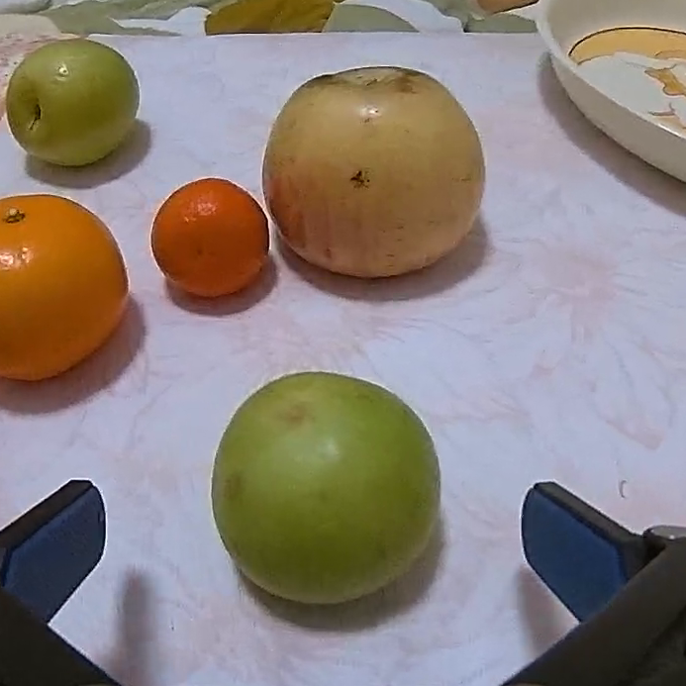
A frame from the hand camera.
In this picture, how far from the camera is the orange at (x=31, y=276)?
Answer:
about 194 mm
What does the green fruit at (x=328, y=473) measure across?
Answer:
about 49 mm
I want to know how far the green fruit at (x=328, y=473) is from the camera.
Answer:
about 146 mm
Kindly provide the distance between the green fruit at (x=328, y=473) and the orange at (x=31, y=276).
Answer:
about 103 mm
